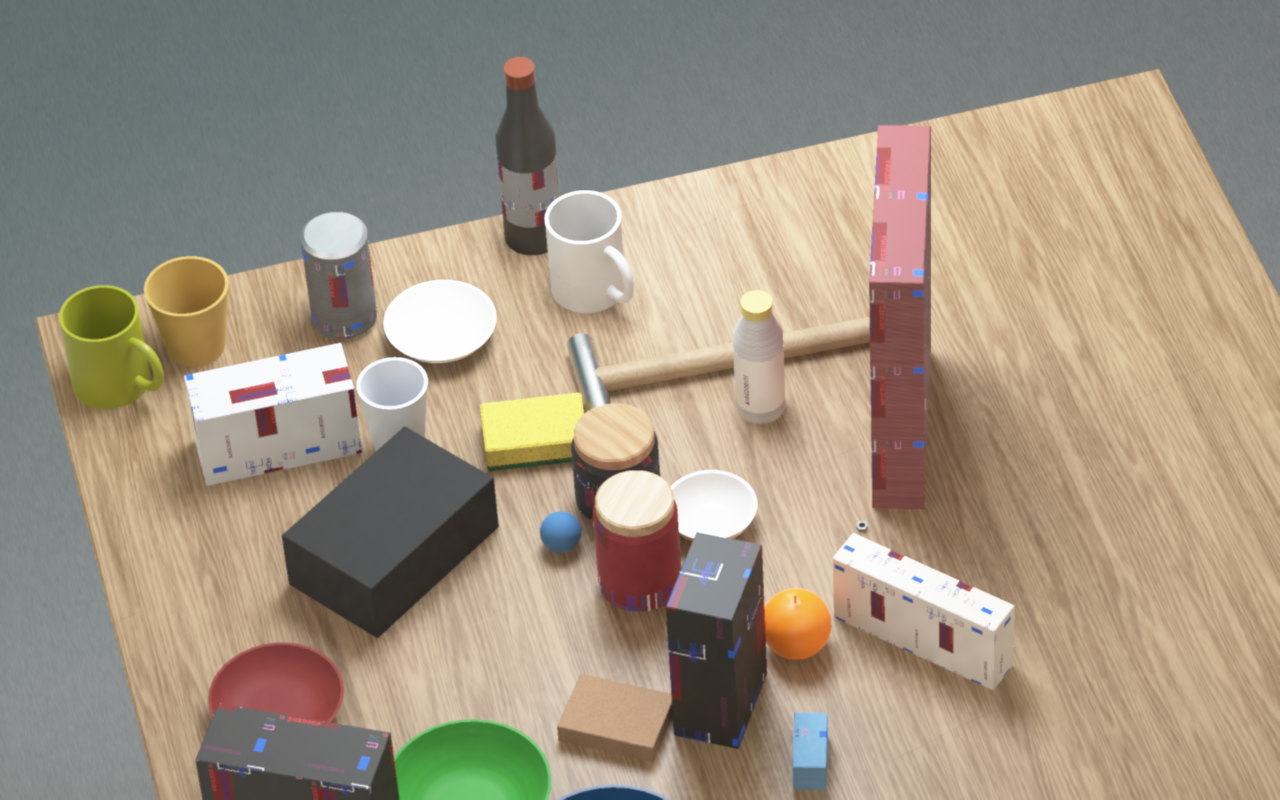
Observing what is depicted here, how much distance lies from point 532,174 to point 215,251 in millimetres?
1330

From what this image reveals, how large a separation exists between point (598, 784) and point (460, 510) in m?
0.317

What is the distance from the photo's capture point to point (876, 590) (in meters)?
4.243

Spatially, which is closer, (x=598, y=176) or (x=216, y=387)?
(x=216, y=387)

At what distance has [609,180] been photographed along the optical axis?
589.6 centimetres

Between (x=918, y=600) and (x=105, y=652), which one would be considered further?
(x=105, y=652)

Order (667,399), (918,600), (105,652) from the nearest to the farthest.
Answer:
(918,600) < (667,399) < (105,652)

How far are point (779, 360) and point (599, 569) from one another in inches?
11.46

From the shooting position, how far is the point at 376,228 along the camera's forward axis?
585.4cm

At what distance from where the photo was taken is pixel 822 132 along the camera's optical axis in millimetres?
5940

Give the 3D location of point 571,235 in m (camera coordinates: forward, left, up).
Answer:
(4.621, 0.069, 0.166)

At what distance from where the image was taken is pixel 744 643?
4143 millimetres

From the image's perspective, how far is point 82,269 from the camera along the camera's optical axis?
582.7 centimetres

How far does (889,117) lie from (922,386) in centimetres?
171.6

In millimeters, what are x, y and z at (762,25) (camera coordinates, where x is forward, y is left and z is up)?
(6088, -162, 497)

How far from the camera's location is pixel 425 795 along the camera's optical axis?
417.8 centimetres

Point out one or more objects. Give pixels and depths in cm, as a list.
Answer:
- box (390,531): 431.5 cm
- cup (393,398): 447.2 cm

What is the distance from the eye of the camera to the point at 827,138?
5.931m
